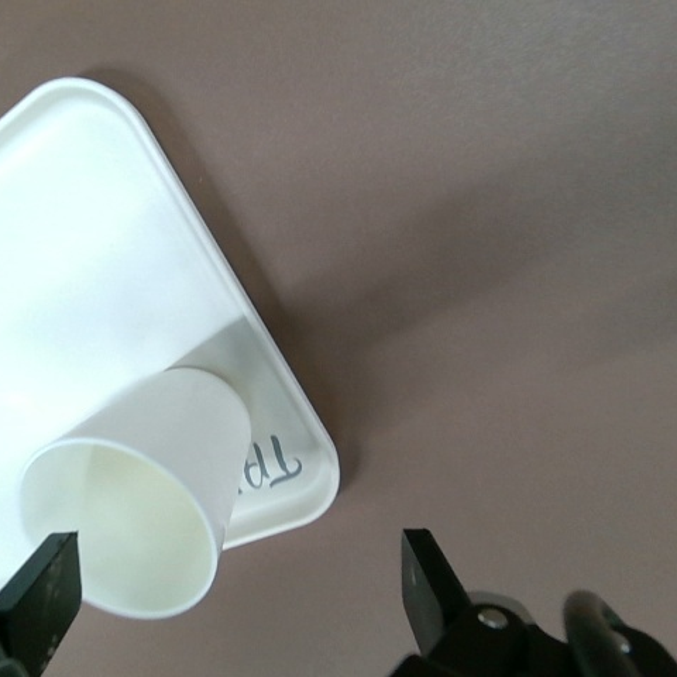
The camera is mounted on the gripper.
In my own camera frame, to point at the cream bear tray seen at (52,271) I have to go up.
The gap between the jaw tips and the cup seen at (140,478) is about 0.081 metres.
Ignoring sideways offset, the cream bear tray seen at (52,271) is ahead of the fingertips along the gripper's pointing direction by 0.098 metres.
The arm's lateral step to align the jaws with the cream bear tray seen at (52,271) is 0.092 metres to the left.
